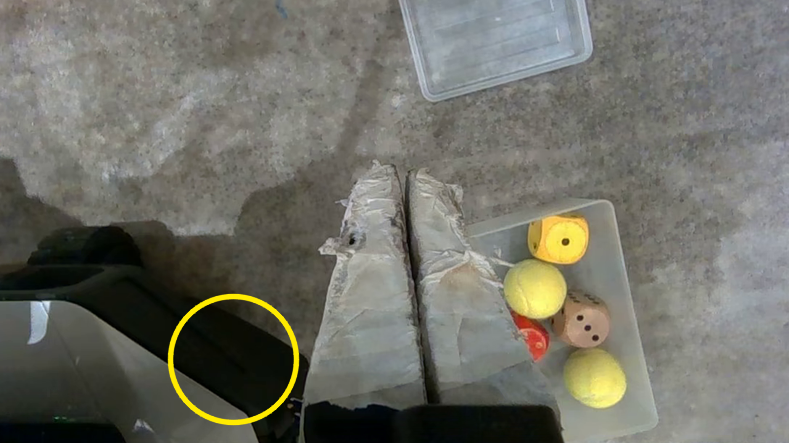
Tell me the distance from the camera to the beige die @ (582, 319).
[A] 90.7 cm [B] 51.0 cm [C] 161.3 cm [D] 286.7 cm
B

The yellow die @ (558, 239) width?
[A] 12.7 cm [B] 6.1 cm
B

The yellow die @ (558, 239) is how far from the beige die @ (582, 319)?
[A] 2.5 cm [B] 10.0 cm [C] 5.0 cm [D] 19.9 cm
B

